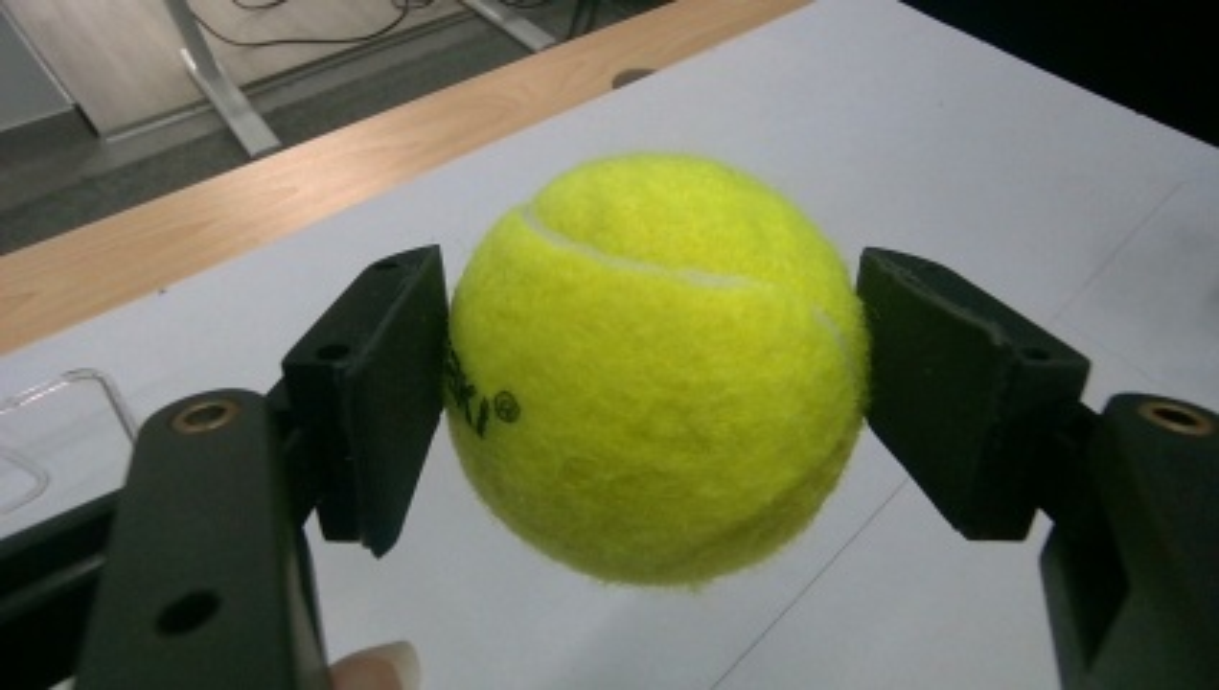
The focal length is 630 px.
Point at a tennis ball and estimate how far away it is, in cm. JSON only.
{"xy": [656, 363], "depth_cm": 6.6}
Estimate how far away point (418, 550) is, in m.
0.234
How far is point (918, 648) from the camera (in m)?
0.226
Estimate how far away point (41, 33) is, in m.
1.428
